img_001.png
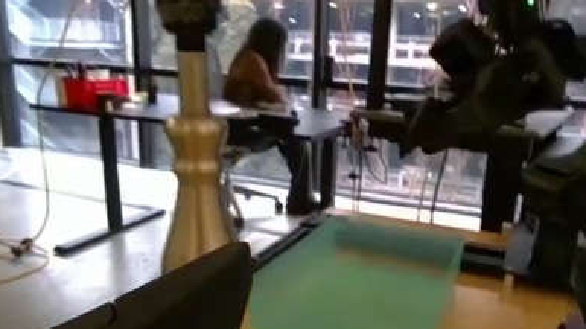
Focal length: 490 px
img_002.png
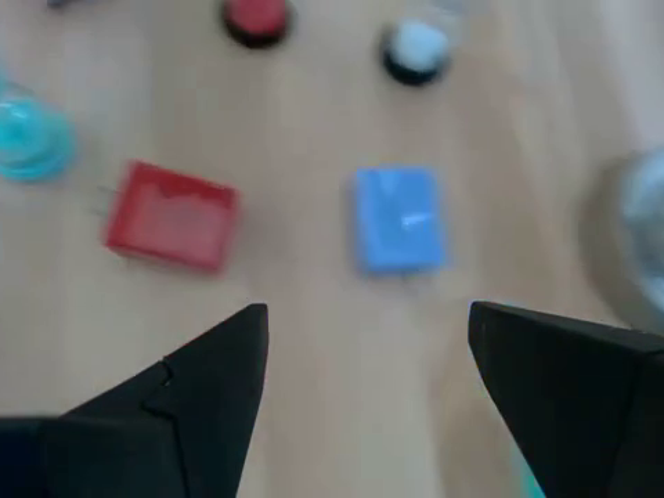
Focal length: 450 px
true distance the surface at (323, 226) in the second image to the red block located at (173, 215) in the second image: 0.08 meters
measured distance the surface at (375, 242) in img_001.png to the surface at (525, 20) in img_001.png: 0.36 meters
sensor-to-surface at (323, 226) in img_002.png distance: 0.27 meters
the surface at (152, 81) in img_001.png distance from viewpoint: 4.07 meters
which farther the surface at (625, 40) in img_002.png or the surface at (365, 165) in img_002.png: the surface at (625, 40) in img_002.png
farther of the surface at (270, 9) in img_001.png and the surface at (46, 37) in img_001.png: the surface at (46, 37) in img_001.png
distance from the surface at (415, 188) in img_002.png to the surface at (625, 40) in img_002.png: 0.24 meters
